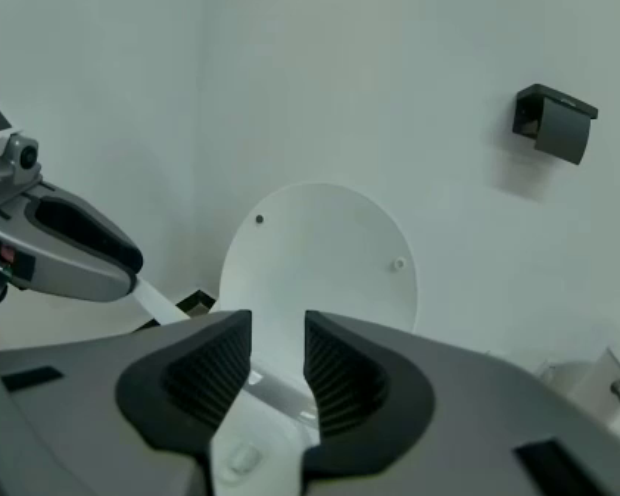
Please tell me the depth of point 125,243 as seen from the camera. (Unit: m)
That's 0.143 meters.
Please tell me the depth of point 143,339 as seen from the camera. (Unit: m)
That's 0.068 meters.
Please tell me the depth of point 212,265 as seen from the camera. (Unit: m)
That's 0.989 meters.
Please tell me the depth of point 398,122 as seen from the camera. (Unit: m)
That's 0.487 meters.
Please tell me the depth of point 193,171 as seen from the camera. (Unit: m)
That's 0.825 meters.
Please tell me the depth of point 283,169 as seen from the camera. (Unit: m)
That's 0.663 meters.
